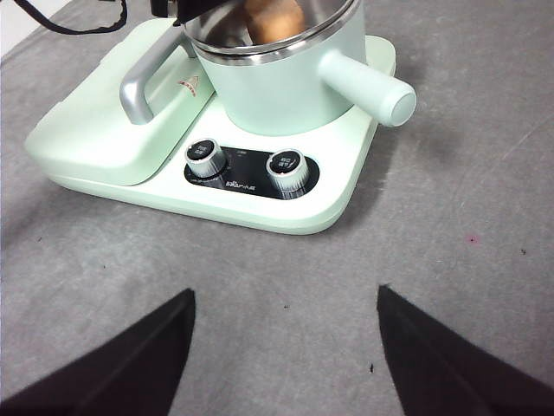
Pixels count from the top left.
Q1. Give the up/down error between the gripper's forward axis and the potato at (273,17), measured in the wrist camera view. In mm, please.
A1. up 102 millimetres

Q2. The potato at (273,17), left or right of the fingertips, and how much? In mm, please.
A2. left 10 millimetres

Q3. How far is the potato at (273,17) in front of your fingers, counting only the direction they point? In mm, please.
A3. approximately 278 millimetres

